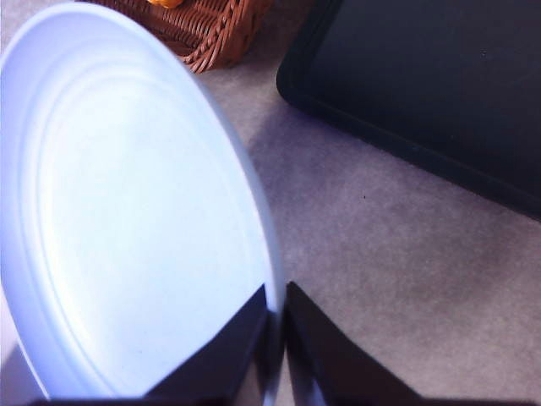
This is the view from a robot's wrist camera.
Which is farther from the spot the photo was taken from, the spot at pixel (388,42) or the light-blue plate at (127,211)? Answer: the spot at pixel (388,42)
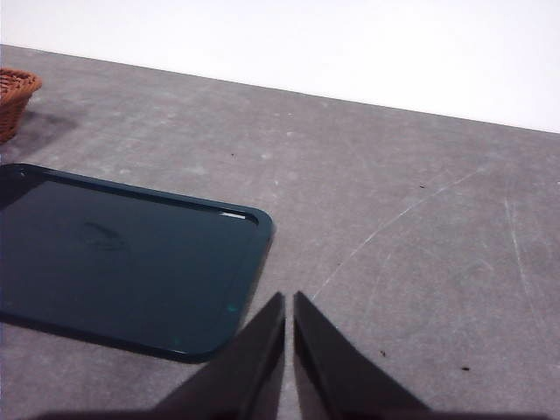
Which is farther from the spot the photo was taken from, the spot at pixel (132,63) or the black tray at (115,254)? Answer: the spot at pixel (132,63)
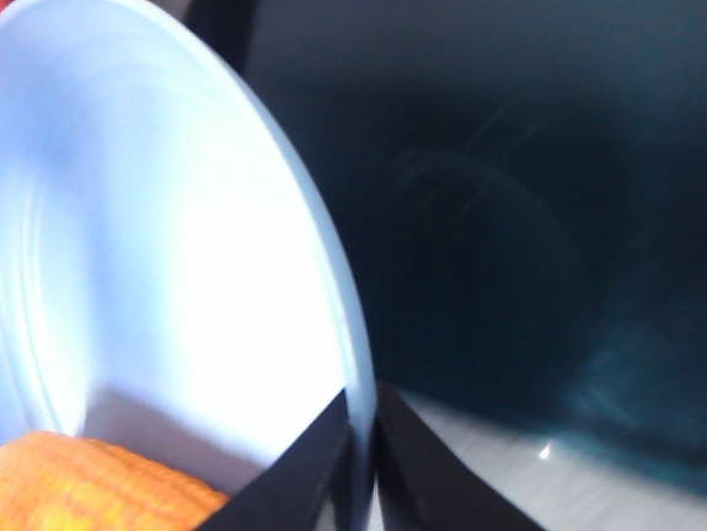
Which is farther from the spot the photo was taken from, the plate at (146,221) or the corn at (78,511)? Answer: the plate
